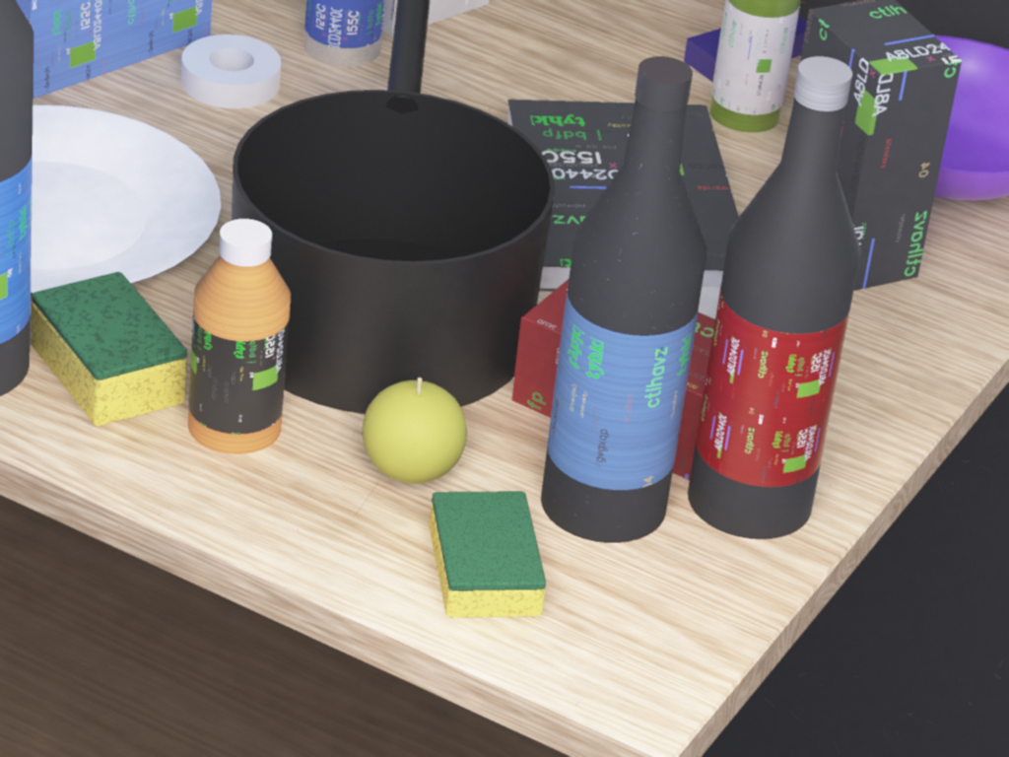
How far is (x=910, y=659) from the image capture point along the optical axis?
2.79 meters

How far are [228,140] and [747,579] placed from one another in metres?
0.55

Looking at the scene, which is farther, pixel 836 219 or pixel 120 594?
pixel 120 594

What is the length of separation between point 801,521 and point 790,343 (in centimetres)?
14.1

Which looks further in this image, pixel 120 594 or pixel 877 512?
pixel 120 594

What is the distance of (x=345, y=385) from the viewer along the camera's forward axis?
79.07 inches

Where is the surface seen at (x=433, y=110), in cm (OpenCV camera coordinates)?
(-4.6, -17.2, 211.4)

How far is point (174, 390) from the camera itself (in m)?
2.00

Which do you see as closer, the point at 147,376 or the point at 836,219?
the point at 836,219

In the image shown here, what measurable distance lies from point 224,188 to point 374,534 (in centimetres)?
37.7

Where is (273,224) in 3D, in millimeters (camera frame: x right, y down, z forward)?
(-139, -93, 1972)

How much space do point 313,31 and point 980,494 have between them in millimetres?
703

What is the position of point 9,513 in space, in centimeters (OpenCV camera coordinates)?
(-48.6, 13.2, 322.3)

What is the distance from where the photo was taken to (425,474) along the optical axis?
1.94m

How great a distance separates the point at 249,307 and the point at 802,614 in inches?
14.54

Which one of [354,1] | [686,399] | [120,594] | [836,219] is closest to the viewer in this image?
[836,219]

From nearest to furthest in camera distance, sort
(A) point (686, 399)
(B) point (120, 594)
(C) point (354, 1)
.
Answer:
(A) point (686, 399) < (C) point (354, 1) < (B) point (120, 594)

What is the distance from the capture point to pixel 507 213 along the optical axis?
6.943 feet

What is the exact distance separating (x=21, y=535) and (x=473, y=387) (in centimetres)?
125.8

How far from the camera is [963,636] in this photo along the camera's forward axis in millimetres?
2750

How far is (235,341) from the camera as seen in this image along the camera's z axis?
192.6cm

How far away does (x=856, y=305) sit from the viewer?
7.118 feet

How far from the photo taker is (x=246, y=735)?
3.00 metres
